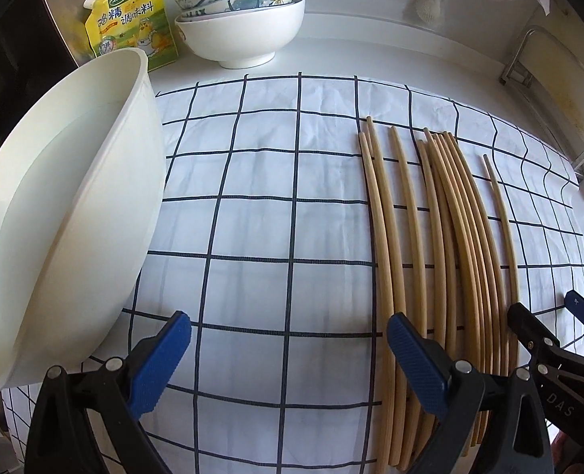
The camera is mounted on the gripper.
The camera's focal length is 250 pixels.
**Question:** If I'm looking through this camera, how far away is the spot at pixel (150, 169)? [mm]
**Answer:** 114 mm

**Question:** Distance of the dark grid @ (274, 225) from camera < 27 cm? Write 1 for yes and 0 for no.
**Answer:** 1

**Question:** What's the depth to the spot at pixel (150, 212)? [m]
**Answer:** 0.12 m

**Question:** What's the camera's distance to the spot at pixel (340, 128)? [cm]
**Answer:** 17 cm

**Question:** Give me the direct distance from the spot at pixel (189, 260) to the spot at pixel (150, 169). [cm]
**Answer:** 6 cm

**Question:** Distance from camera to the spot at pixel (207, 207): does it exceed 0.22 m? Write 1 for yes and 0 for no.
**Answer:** 0

